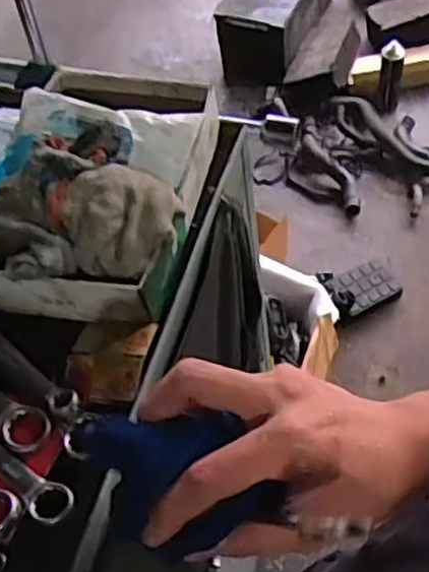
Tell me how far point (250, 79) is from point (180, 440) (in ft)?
6.553

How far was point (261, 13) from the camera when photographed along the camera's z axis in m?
2.120

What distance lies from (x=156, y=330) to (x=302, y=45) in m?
1.896

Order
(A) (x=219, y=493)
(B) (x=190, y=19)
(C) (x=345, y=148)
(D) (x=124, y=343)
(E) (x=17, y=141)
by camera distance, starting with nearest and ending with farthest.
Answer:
1. (A) (x=219, y=493)
2. (D) (x=124, y=343)
3. (E) (x=17, y=141)
4. (C) (x=345, y=148)
5. (B) (x=190, y=19)

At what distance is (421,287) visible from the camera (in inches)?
66.72

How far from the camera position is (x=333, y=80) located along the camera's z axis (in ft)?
6.868

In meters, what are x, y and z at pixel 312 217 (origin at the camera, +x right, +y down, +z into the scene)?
(0.266, -0.179, 1.883)

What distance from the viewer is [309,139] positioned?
2007 mm

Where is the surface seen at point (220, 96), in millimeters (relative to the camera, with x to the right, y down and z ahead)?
(26, -562, 2212)

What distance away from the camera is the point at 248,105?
219.4 centimetres

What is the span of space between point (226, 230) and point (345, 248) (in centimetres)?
131.5

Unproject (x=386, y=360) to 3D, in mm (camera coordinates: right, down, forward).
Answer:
(401, 171, 1570)

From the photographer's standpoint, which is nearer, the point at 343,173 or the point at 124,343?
the point at 124,343

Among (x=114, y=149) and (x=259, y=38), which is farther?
(x=259, y=38)

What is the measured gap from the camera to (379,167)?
6.415 feet

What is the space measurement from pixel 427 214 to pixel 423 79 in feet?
1.645

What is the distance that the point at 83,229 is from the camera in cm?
52.2

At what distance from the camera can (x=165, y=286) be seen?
0.547 meters

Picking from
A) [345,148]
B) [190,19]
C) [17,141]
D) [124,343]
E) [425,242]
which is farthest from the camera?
[190,19]

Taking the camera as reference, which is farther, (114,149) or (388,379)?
(388,379)

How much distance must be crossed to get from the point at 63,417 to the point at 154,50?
1.980 meters

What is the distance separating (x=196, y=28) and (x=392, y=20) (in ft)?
2.080

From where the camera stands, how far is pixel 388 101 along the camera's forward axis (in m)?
2.097
